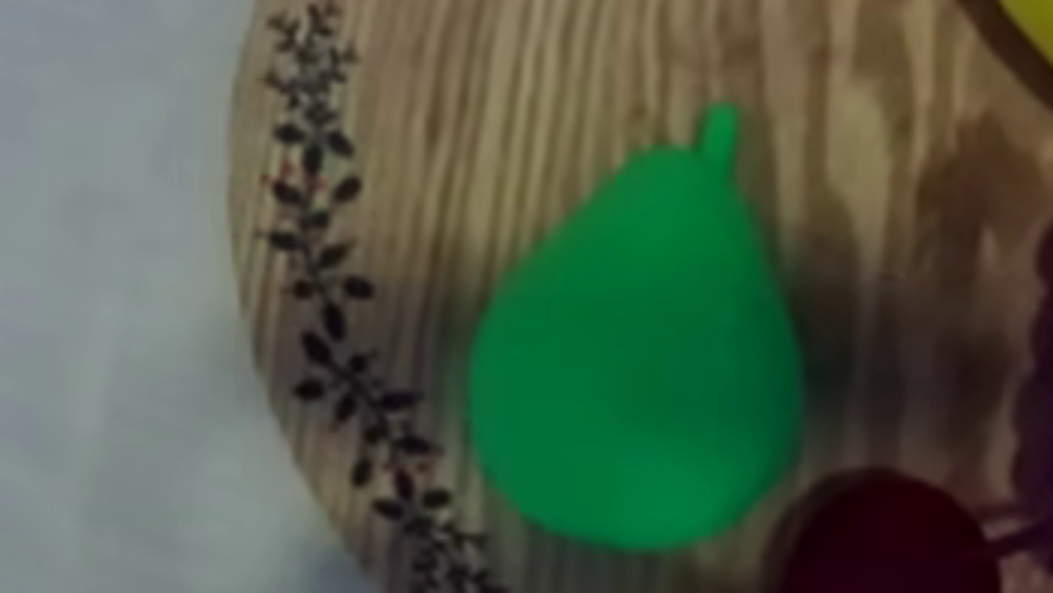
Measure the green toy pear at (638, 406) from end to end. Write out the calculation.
Physical size: about 7.1 cm
Edge pixels: (587, 205), (674, 546)
Size in pixels = sqrt((674 - 587)^2 + (546 - 205)^2) = 352 px
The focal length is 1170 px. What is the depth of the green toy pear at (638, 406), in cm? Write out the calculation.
Distance from the camera = focal length * physical size / size in pixels = 1170 * 7.1 / 352 = 23.6 cm
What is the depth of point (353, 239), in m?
0.268
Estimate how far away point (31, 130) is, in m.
0.280
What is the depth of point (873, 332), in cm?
27.2
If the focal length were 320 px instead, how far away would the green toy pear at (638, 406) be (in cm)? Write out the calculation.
Distance from the camera = focal length * physical size / size in pixels = 320 * 7.1 / 352 = 6.5 cm
